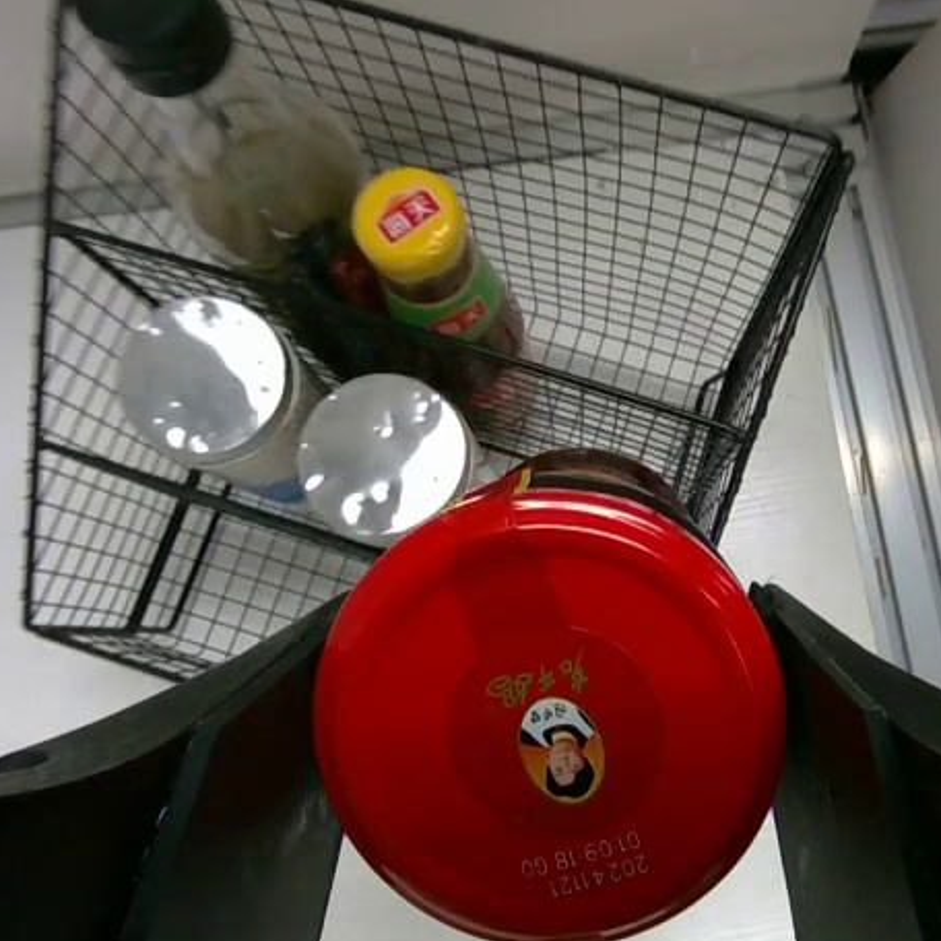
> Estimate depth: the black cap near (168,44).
about 18.9cm
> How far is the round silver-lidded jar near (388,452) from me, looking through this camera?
about 27.0cm
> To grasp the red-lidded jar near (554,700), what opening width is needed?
about 6.1cm
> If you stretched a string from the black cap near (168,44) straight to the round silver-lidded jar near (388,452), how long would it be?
about 12.6cm
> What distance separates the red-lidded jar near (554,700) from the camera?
about 10.5cm
